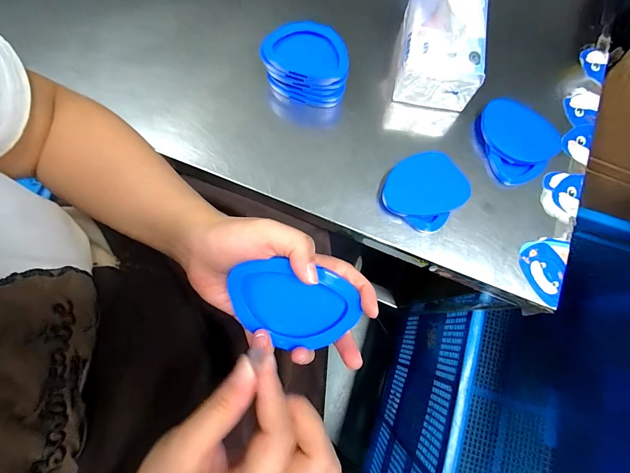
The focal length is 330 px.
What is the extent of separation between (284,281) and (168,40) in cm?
38.7

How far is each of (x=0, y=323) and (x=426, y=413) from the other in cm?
73.5

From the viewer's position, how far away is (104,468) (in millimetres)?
258

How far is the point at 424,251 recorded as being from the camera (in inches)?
14.46

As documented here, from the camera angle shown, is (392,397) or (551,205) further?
(392,397)

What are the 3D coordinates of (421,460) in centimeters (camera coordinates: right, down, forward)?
(21.0, 44.3, 64.9)

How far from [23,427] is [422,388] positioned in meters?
0.783

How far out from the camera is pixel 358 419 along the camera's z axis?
967 mm

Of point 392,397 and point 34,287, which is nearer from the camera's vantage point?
point 34,287

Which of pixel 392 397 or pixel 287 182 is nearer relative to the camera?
pixel 287 182

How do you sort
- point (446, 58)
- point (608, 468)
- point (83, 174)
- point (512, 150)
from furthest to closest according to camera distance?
point (608, 468), point (512, 150), point (446, 58), point (83, 174)

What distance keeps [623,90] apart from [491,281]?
0.442m

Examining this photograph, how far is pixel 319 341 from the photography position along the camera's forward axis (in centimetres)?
24.8

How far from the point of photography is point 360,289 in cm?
23.7

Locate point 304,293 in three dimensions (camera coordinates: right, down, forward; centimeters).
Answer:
(-0.8, 4.2, 24.3)

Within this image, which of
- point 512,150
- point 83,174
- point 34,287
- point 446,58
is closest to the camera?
point 34,287

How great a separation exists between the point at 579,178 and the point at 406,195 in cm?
21.2

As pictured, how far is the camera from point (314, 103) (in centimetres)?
40.8

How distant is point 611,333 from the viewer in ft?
2.792

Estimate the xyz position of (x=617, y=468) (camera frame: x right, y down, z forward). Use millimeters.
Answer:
(731, 561, 793)

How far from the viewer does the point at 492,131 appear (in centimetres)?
39.2

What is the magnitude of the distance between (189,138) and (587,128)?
0.494 meters

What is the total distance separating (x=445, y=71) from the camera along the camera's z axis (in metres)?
0.361
